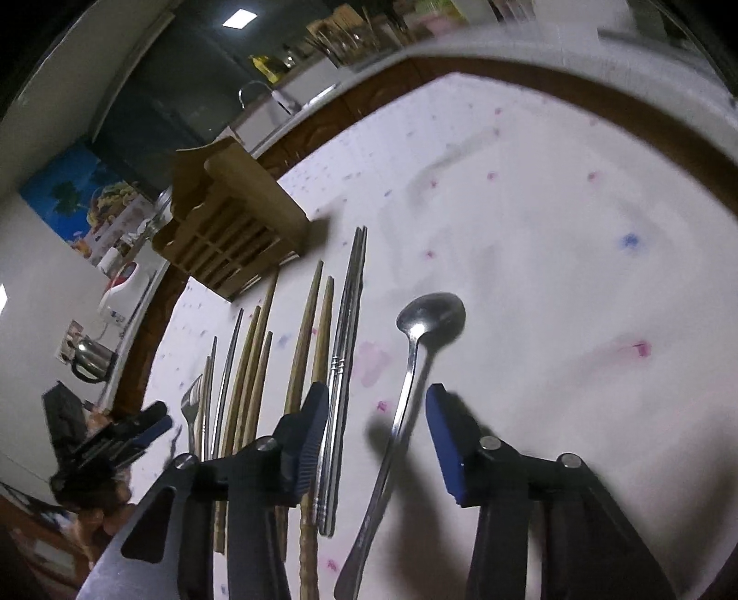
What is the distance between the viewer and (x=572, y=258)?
0.381 ft

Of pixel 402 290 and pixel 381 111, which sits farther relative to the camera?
pixel 381 111

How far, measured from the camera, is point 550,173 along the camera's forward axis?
14.6 cm

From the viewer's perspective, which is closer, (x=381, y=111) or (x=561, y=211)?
(x=561, y=211)

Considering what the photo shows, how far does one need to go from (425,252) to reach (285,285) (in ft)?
0.496

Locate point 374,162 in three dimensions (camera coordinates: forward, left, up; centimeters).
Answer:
(30.8, 0.0, 18.7)

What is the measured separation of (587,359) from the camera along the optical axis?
9.2 centimetres

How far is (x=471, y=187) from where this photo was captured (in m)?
0.185

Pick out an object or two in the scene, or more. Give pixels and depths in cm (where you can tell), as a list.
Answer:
- faucet [282,100]: 121.6 cm
- steel kettle [92,360]
- long-handled spoon [431,318]: 14.4 cm

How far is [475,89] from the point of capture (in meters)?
0.284

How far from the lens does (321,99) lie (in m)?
0.955

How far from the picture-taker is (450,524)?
9.0 centimetres

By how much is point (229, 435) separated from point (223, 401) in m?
0.047

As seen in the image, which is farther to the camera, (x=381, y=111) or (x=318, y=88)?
(x=318, y=88)

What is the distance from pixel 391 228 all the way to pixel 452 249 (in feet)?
0.212

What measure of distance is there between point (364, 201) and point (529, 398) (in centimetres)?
23.1

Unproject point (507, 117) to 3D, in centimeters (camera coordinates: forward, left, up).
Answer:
(20.5, -13.0, 19.6)

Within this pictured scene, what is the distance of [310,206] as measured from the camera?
1.140 ft
